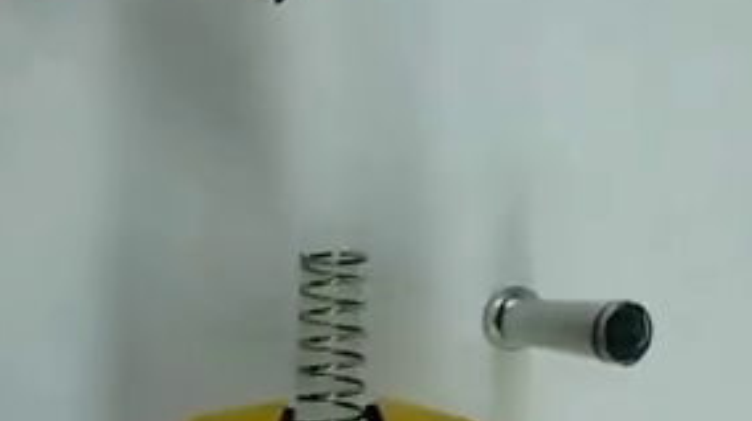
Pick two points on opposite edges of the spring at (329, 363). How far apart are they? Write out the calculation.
True span ≈ 1.6 cm
Edges: (301, 363), (364, 364)
Span in the image = √((364 - 301)² + (364 - 363)²) = 63 px
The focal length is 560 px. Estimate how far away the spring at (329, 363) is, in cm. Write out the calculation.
Depth = focal length × true span / span in the image = 560 × 1.6 / 63 = 14.2 cm
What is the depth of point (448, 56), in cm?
15.2
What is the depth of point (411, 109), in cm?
14.8
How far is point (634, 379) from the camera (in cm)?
13.3
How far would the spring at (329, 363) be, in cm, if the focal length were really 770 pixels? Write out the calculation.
Depth = focal length × true span / span in the image = 770 × 1.6 / 63 = 19.6 cm
